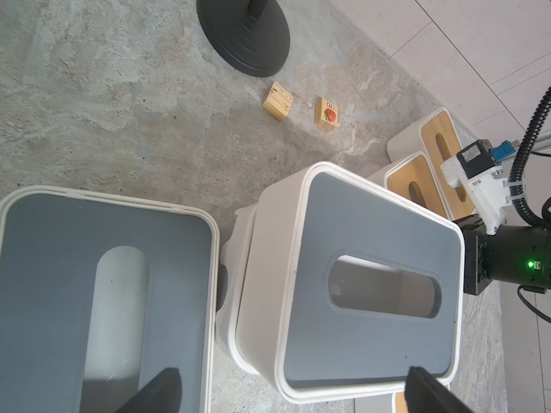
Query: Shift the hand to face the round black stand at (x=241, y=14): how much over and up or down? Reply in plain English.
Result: The offset is 6.2 centimetres to the left and 16.0 centimetres up.
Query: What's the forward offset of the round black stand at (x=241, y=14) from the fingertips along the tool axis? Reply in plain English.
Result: 30.1 centimetres.
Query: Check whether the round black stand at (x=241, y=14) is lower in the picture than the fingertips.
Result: No.
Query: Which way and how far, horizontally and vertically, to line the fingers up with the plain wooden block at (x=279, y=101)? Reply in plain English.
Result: The offset is 1.9 centimetres to the left and 7.7 centimetres up.
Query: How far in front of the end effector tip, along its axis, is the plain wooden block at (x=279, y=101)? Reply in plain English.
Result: Something like 27.5 centimetres.
